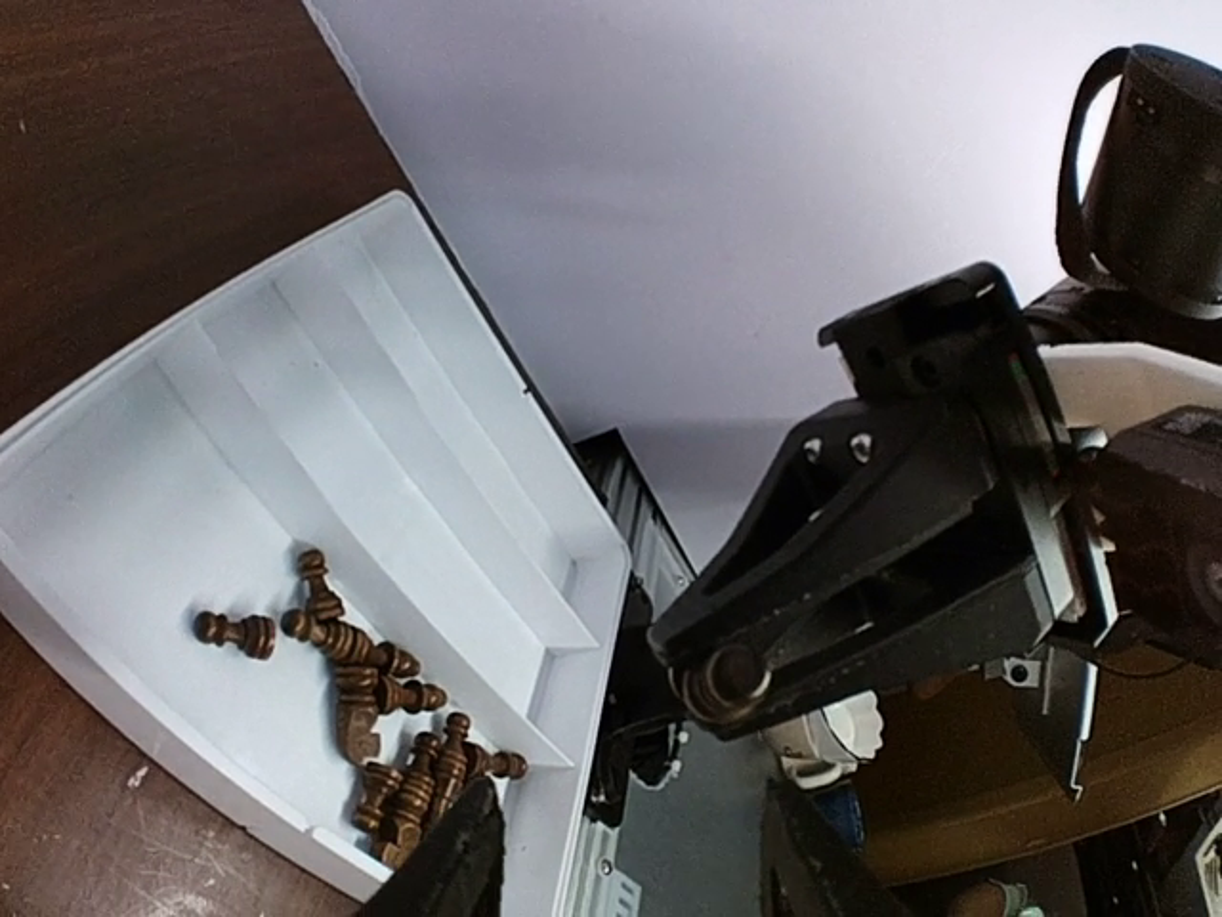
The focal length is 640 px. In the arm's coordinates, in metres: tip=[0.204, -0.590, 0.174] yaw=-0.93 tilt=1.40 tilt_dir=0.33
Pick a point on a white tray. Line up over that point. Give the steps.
White tray: at (337, 405)
Spot straight below the gripper: (183, 822)
Gap right in the image ≈ -0.009 m, ignoring height (the point only appears right of the landing spot because of the viewpoint)
Gap up in the image ≈ 0.189 m
Image right, in the arm's axes = (cos(yaw), sin(yaw)) = (cos(-0.93), sin(-0.93)) = (0.598, -0.802)
Image up, in the arm's axes = (-sin(yaw), cos(yaw)) = (0.802, 0.598)
Move = gap right × image right + gap up × image up = -0.009 × (0.598, -0.802) + 0.189 × (0.802, 0.598) = (0.146, 0.120) m
New position = tip + move = (0.204, -0.590) + (0.146, 0.120) = (0.350, -0.470) m
Distance to move = √(0.146² + 0.120²) = 0.189 m
Lined up before moving (within 0.02 m)? 0.189 ≥ 0.02, so no
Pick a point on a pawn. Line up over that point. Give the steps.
Pawn: at (252, 635)
Spot straight below the gripper: (183, 822)
Gap right in the image ≈ -0.005 m, ignoring height (the point only appears right of the landing spot because of the viewpoint)
Gap up in the image ≈ 0.066 m
Image right, in the arm's axes = (cos(yaw), sin(yaw)) = (cos(-0.93), sin(-0.93)) = (0.598, -0.802)
Image up, in the arm's axes = (-sin(yaw), cos(yaw)) = (0.802, 0.598)
Move = gap right × image right + gap up × image up = -0.005 × (0.598, -0.802) + 0.066 × (0.802, 0.598) = (0.050, 0.043) m
New position = tip + move = (0.204, -0.590) + (0.050, 0.043) = (0.254, -0.547) m
Distance to move = √(0.050² + 0.043²) = 0.066 m
Lined up before moving (within 0.02 m)? 0.066 ≥ 0.02, so no
